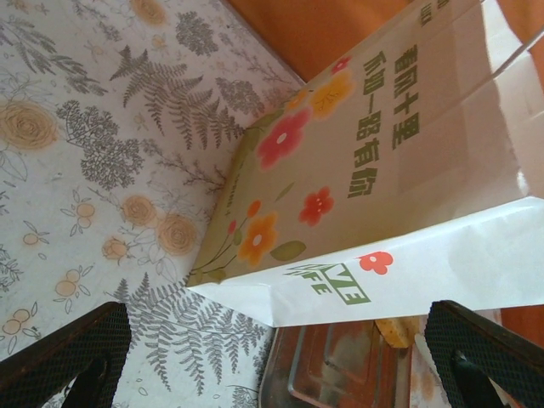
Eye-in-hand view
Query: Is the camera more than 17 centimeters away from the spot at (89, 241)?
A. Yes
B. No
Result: A.
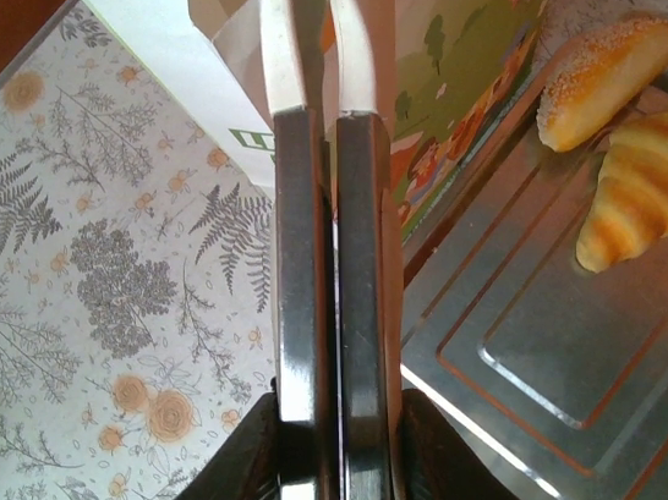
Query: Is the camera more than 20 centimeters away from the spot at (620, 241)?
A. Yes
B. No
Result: A.
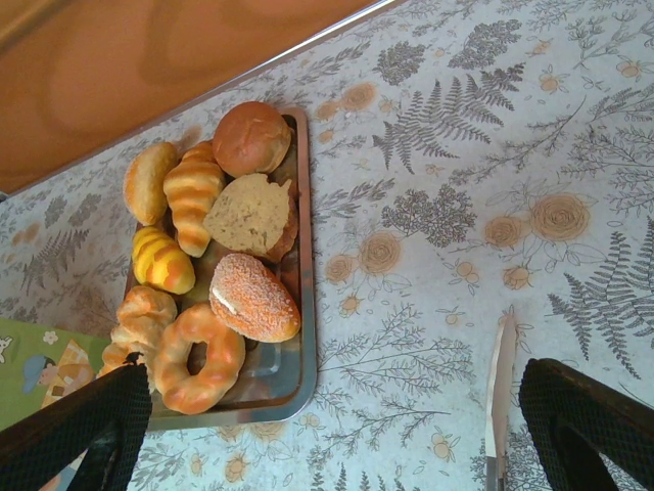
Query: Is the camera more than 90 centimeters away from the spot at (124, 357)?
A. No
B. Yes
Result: A.
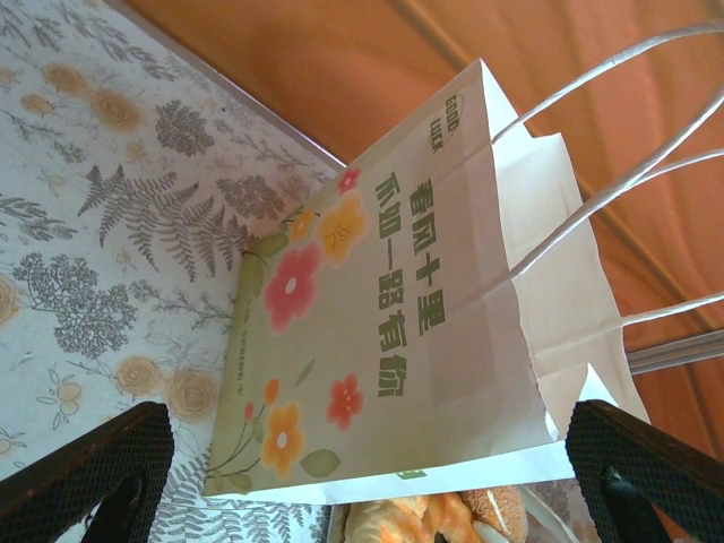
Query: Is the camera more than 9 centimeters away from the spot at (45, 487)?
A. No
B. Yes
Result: A.
